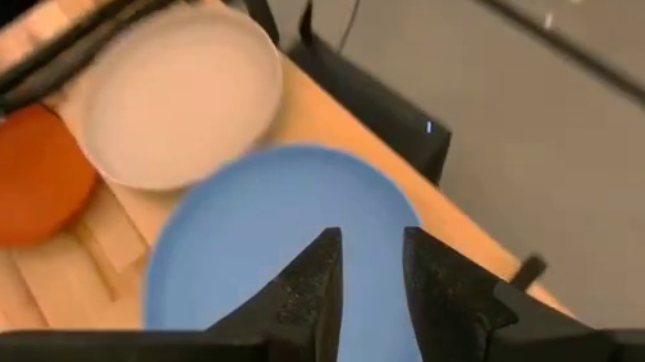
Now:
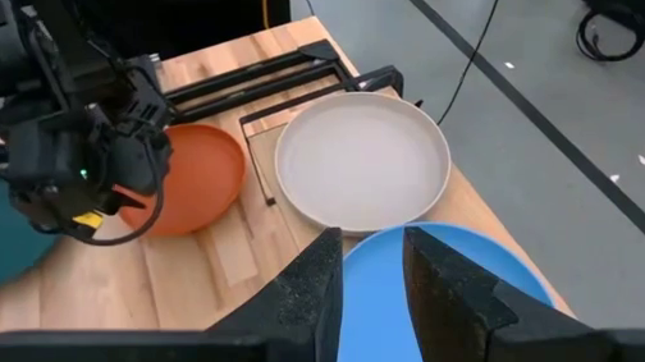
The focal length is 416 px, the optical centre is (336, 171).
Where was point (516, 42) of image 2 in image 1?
out of view
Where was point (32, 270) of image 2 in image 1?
out of view
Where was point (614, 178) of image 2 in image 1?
[549, 20]
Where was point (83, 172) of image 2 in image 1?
moved
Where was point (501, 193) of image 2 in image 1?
[437, 71]
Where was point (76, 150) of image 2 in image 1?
moved
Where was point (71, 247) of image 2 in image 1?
out of view
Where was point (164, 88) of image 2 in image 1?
out of view
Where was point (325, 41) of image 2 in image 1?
out of view
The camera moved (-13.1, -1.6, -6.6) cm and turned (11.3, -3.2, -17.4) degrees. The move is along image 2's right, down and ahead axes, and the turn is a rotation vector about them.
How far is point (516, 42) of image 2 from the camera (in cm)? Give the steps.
Same point in image 1: out of view, so can't triangulate
Depth ≈ 217.4 cm
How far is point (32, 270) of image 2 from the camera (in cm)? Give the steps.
Same point in image 1: out of view, so can't triangulate
Depth ≈ 56.2 cm
